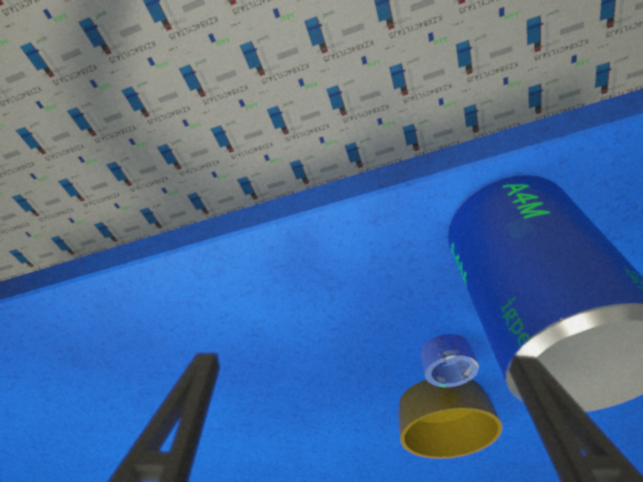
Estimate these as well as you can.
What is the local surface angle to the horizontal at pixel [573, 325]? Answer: 45 deg
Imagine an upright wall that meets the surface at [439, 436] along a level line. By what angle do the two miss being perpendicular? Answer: 81 deg
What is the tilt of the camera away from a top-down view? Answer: 38 deg
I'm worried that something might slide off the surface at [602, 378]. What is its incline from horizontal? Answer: 0 deg
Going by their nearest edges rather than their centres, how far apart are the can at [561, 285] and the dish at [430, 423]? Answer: 12 cm
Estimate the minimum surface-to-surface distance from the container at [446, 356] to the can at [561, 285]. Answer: 7 cm
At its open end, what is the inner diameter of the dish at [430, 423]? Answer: 8 cm
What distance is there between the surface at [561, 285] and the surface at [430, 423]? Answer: 29 cm
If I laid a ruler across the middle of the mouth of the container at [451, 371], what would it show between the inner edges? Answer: 3 cm
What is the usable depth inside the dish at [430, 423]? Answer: 3 cm
